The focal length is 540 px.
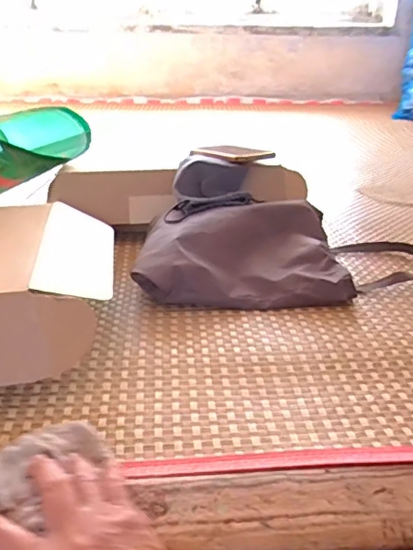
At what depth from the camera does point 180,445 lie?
18.02 inches

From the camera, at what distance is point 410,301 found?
66.5 centimetres

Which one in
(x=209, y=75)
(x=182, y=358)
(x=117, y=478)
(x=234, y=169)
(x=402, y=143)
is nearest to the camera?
(x=117, y=478)

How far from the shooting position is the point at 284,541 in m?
0.375

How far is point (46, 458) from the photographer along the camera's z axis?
40.2cm

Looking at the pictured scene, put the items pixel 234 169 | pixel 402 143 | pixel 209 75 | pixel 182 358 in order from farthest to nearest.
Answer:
pixel 209 75
pixel 402 143
pixel 234 169
pixel 182 358

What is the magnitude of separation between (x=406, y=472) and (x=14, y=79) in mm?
2019

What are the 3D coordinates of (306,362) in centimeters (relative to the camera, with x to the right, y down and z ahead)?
(10.4, 9.2, 55.5)

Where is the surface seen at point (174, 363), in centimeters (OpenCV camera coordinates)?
(-3.2, 9.1, 55.2)

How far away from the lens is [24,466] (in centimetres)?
40.5

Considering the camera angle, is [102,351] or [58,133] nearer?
[102,351]

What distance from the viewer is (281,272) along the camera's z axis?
0.683 metres

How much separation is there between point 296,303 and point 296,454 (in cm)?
23.6

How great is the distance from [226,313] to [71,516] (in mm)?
329

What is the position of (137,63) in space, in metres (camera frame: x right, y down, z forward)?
(-0.250, -0.770, 1.983)

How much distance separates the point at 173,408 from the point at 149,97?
1692 millimetres

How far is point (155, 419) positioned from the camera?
0.483 metres

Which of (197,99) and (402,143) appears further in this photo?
(197,99)

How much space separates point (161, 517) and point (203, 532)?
0.033 m

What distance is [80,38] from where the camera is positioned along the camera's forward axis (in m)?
1.955

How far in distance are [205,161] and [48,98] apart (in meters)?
1.344

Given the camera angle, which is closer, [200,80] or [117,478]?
[117,478]

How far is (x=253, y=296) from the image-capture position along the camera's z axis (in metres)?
0.656
